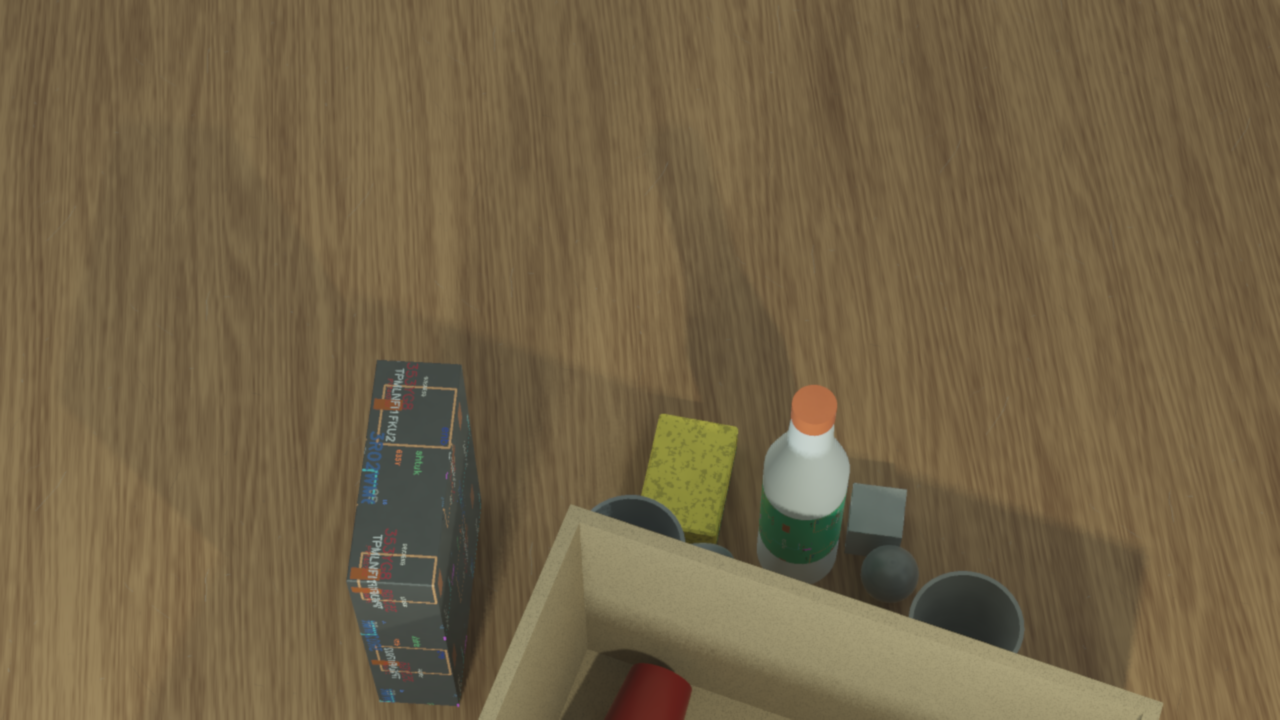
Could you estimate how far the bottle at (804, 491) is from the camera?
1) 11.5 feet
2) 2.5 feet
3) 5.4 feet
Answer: 3) 5.4 feet
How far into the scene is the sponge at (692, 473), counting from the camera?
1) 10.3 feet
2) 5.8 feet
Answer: 2) 5.8 feet
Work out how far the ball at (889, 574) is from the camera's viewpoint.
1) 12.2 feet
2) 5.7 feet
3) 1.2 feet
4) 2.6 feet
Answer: 2) 5.7 feet
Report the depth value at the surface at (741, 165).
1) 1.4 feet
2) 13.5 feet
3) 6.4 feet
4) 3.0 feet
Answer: 3) 6.4 feet
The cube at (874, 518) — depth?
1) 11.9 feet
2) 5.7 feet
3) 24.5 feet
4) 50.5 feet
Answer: 2) 5.7 feet
